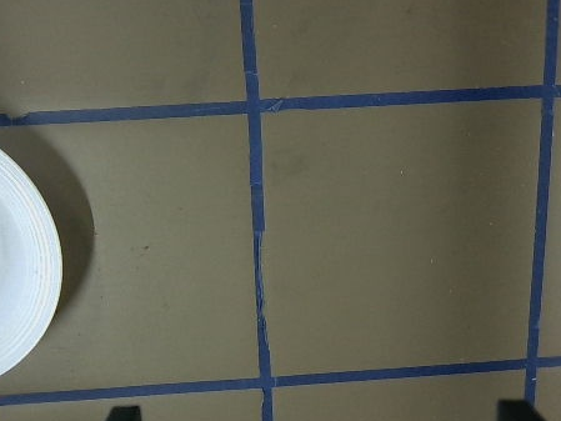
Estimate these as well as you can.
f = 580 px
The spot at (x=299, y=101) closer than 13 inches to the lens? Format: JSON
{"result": false}
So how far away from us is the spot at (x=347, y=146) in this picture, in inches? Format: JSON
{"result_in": 18.4}
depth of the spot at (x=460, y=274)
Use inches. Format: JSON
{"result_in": 19.7}
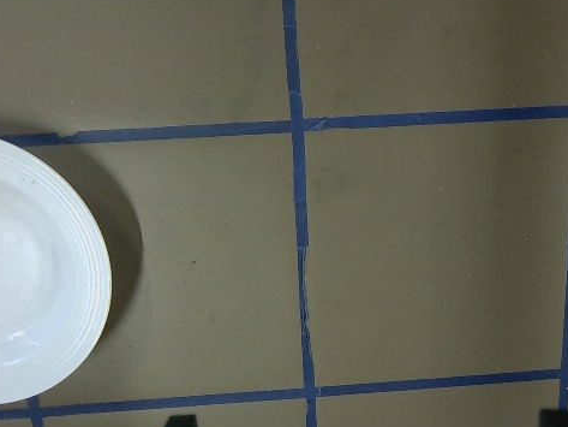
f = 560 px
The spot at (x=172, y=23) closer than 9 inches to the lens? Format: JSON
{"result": false}
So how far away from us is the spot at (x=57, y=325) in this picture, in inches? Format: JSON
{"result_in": 18.6}
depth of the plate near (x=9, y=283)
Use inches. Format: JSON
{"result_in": 18.9}
